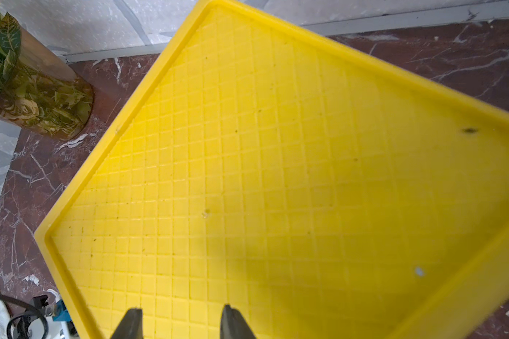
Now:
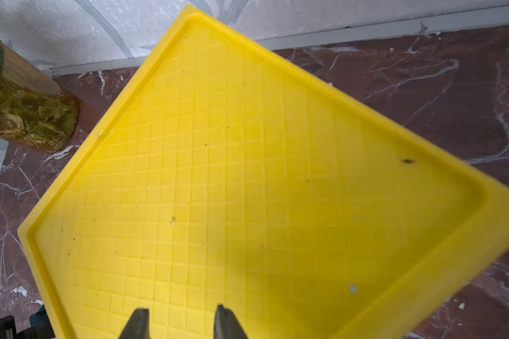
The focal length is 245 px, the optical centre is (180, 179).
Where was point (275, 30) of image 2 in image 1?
[305, 17]
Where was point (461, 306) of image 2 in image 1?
[508, 313]
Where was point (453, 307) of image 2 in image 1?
[498, 313]
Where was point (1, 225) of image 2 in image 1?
[12, 212]
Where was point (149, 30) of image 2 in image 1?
[170, 15]
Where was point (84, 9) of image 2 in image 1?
out of view
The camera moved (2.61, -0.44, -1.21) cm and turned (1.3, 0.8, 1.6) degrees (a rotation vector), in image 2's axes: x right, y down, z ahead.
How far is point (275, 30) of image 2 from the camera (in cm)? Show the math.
Match in image 1: (305, 17)
Lens distortion: small, but non-square pixels can throw off triangulation
Depth ≈ 38.5 cm
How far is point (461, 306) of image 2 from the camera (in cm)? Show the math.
Match in image 1: (508, 313)
Lens distortion: small, but non-square pixels can throw off triangulation
Depth ≈ 23.2 cm
